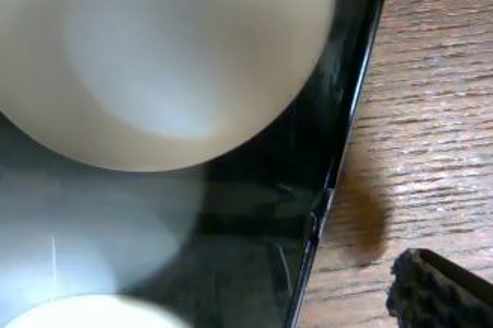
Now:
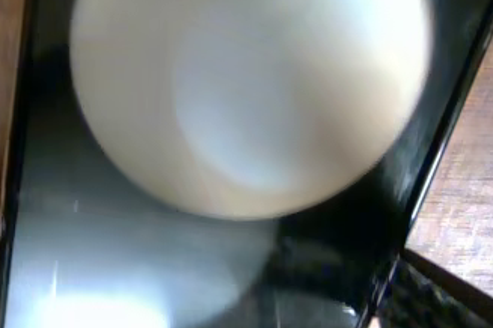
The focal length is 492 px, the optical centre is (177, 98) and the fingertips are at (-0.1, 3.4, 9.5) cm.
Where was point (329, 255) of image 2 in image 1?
[263, 192]
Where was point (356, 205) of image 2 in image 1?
[284, 137]
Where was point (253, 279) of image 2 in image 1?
[190, 228]
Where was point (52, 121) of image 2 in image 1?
out of view
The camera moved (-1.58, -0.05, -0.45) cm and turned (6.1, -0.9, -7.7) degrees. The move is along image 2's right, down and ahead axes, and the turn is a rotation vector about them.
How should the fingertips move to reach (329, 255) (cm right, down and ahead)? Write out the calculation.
Same point in image 1: (263, 192)
Lens distortion: small
Without the rotation = (263, 192) rotated by (-6.1, 0.9, 7.7) degrees = (256, 260)
Shift in x = 256 - 329 = -73 px
Pixels from centre = 256 - 177 = 79 px
Depth = (focal length * move right - pixels from centre * move ahead) / shift = (492 * (-1.58) - 79 * (-0.45)) / (-73) = (-777.36 - (-35.55)) / (-73) = -741.81 / (-73) = 10.2 cm
Right of the camera = (x - centre x) * depth / focal length = (329 - 177) * 10.2 / 492 = 3.2 cm
Down from the camera = (y - centre y) * depth / focal length = (255 - 98) * 10.2 / 492 = 3.3 cm
From the fingertips = (right, down, depth) - fingertips = (3.2, 3.3, 10.2) - (-0.1, 3.4, 9.5) = (3.3, -0.1, 0.7) cm
Between the fingers? maybe
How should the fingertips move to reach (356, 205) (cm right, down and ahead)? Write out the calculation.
Same point in image 1: (284, 137)
Lens distortion: small
Without the rotation = (284, 137) rotated by (-6.1, 0.9, 7.7) degrees = (284, 205)
Shift in x = 284 - 356 = -72 px
Pixels from centre = 284 - 177 = 107 px
Depth = (focal length * move right - pixels from centre * move ahead) / shift = (492 * (-1.58) - 107 * (-0.45)) / (-72) = (-777.36 - (-48.15)) / (-72) = -729.21 / (-72) = 10.1 cm
Right of the camera = (x - centre x) * depth / focal length = (356 - 177) * 10.1 / 492 = 3.7 cm
Down from the camera = (y - centre y) * depth / focal length = (205 - 98) * 10.1 / 492 = 2.2 cm
From the fingertips = (right, down, depth) - fingertips = (3.7, 2.2, 10.1) - (-0.1, 3.4, 9.5) = (3.8, -1.2, 0.6) cm
Between the fingers? maybe
